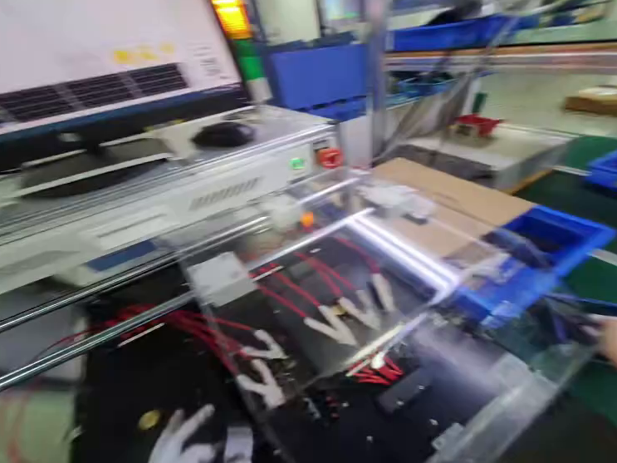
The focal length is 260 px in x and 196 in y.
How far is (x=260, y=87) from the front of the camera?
424mm

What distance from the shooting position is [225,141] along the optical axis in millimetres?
376

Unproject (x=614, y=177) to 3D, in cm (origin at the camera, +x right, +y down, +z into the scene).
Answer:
(96.5, -22.7, 77.7)

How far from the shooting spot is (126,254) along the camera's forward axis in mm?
327

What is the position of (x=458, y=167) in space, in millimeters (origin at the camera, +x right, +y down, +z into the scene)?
(491, -278, 826)

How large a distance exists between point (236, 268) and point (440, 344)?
405mm

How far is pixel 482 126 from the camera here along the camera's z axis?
2.932ft

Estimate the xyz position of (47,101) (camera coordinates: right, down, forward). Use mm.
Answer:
(-299, -198, 301)

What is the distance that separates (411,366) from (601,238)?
1.689ft

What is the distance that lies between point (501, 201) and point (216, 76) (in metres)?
0.70

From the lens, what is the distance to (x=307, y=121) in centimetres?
40.7

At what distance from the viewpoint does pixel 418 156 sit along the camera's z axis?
0.92 meters

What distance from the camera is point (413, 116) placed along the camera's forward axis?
3.181 ft

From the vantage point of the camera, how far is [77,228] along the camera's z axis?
0.30 m

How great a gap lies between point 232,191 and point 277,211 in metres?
0.07

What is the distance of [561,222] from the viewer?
52.5cm
